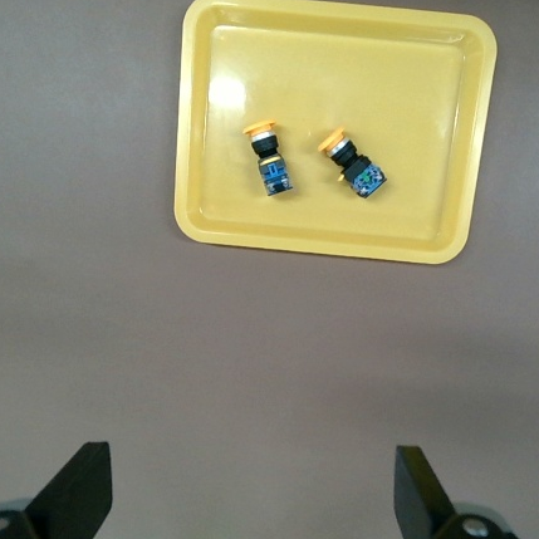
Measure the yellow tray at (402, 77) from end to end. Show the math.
Real size: about 33.6 cm
Edges: (180, 114), (482, 142)
Size in the image = sqrt((482 - 180)^2 + (142 - 114)^2) = 303 px
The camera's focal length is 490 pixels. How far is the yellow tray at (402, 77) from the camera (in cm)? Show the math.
Distance = focal length * real size / size in the image = 490 * 33.6 / 303 = 54.3 cm
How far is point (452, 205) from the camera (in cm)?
56.0
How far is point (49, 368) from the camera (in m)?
0.623
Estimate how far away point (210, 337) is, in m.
0.608
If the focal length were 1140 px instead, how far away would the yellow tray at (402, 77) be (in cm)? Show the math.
Distance = focal length * real size / size in the image = 1140 * 33.6 / 303 = 126.4 cm
